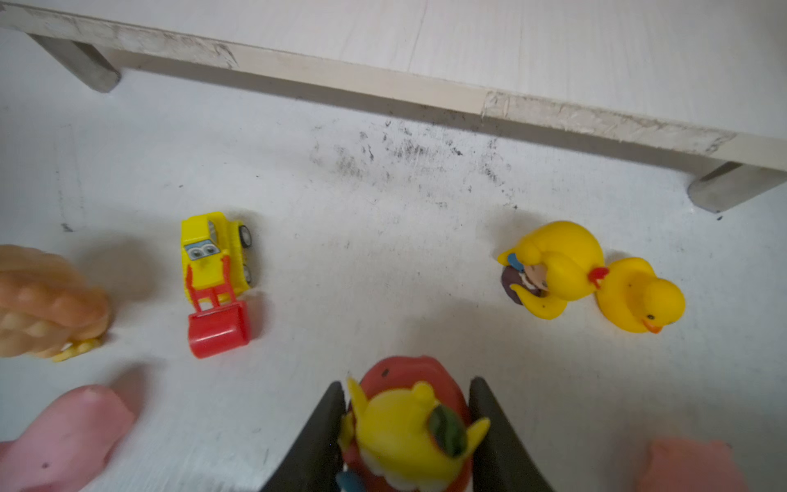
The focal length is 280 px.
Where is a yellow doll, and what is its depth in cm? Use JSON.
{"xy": [556, 270], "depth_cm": 12.2}
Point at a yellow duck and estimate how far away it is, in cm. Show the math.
Pixel: (640, 301)
Endpoints: (616, 325), (656, 276)
Size in pixels = √((656 - 616)² + (325 - 276)²) = 63 px
Physical size ≈ 3.2 cm
Depth = focal length · physical size / size in pixels = 280 · 3.2 / 63 = 14.2 cm
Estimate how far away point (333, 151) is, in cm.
20.7
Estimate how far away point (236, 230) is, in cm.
15.6
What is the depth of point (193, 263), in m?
0.14
